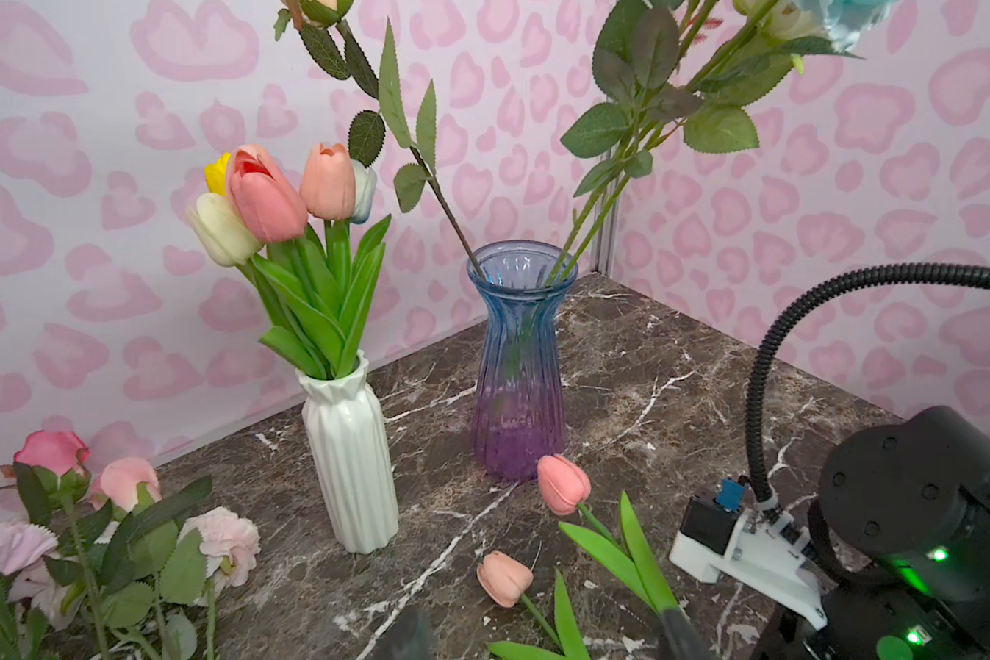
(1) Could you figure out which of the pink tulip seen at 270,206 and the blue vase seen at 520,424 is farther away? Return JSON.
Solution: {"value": "blue vase"}
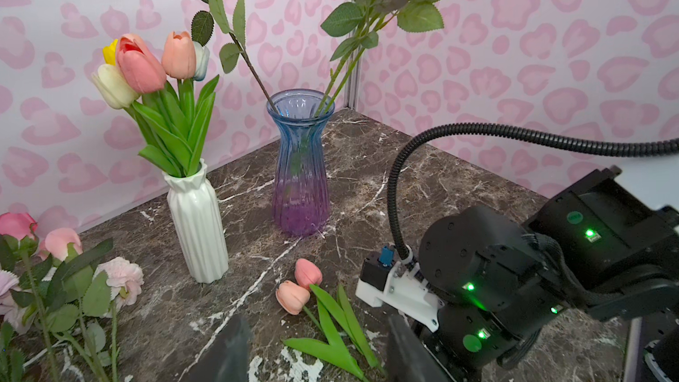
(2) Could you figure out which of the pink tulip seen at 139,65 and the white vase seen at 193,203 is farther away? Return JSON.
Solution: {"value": "white vase"}
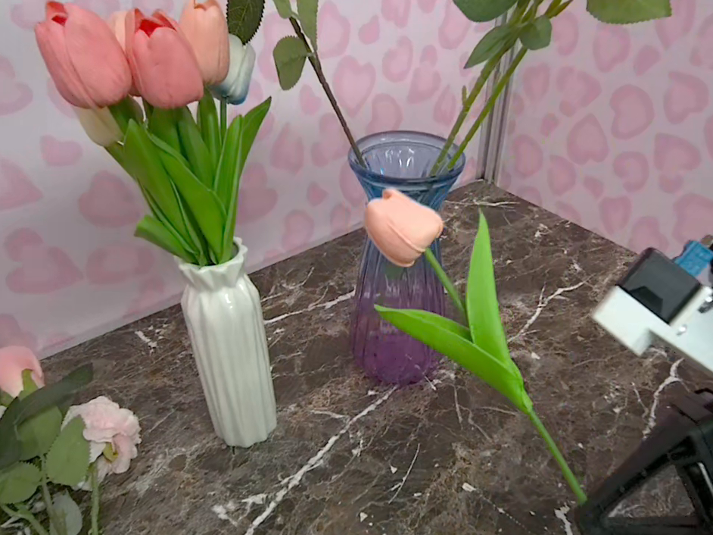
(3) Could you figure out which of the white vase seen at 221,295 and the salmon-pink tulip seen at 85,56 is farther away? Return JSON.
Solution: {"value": "white vase"}
